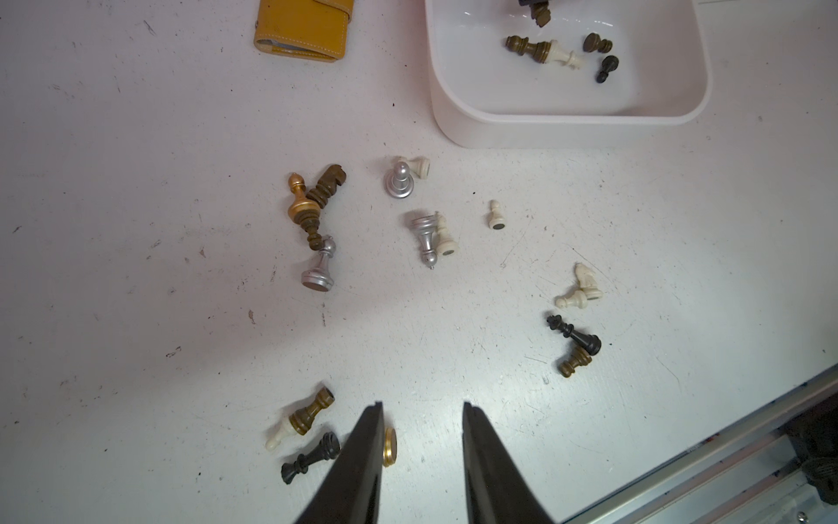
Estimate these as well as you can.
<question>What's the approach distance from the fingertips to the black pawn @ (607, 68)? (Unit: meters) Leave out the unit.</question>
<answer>0.289</answer>
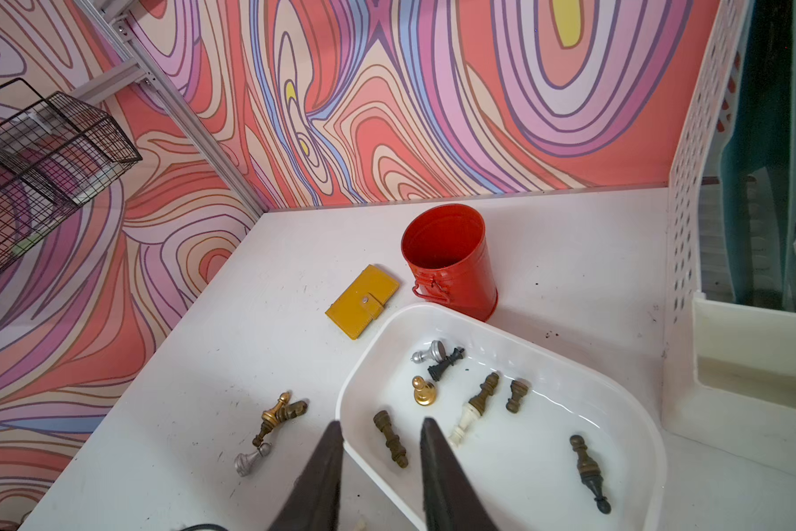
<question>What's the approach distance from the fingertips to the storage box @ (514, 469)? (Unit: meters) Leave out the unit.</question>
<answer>0.104</answer>
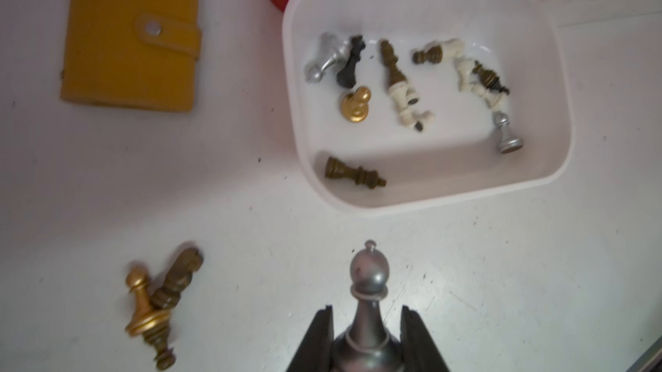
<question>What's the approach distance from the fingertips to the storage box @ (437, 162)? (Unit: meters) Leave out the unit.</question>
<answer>0.181</answer>
